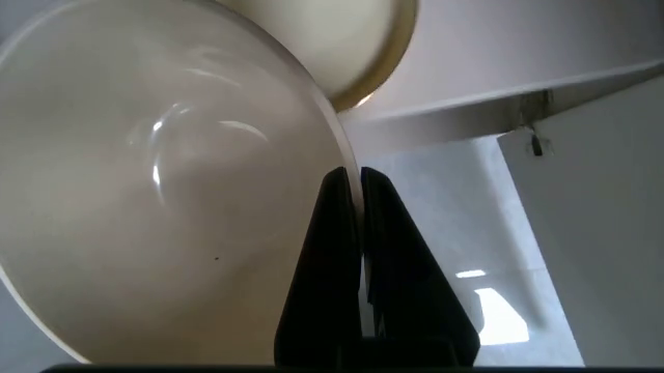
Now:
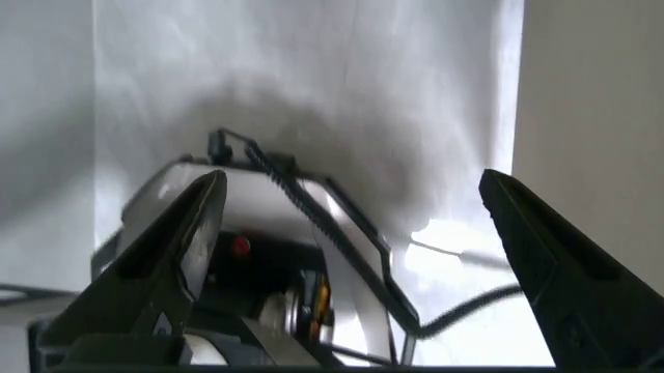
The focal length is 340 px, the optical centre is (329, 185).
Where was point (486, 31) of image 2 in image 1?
[490, 198]
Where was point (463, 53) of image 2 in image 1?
[476, 225]
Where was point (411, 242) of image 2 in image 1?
out of view
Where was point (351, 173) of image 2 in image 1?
out of view
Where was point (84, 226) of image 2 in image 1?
out of view
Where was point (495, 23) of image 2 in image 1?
[496, 188]
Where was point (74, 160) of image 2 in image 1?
out of view
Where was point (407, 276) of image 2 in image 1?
out of view
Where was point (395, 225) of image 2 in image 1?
out of view
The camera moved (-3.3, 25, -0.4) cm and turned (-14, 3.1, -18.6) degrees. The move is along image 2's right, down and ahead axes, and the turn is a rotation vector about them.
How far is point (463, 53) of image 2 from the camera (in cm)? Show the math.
In image 1: (476, 225)
Lens distortion: small
Corrected for the turn = (476, 225) rotated by (14, -3.1, 18.6) degrees = (446, 184)
Disparity in y = 184 - 53 = 131 px
Pixels from centre = 184 - 185 = -1 px
Depth = (focal length * move down - pixels from centre * move ahead) / disparity = (340 * 25 - (-1) * (-0.4)) / 131 = (8500 - 0.4) / 131 = 8499.6 / 131 = 64.9 cm
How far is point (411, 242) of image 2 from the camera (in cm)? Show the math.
In image 1: out of view, so can't triangulate
Depth ≈ 72.7 cm
